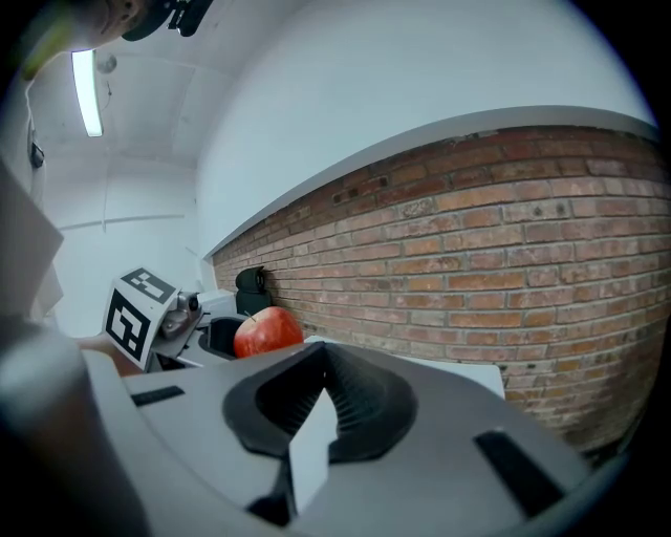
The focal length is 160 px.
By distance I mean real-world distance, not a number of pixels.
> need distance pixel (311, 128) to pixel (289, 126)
14.3 cm
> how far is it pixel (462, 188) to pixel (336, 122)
41.5 cm
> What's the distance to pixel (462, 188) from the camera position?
33.8 cm
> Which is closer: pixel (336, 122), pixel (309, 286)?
pixel (336, 122)
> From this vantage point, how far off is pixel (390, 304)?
52.1 cm
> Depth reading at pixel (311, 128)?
43.6 cm
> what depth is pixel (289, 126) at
49.4 cm
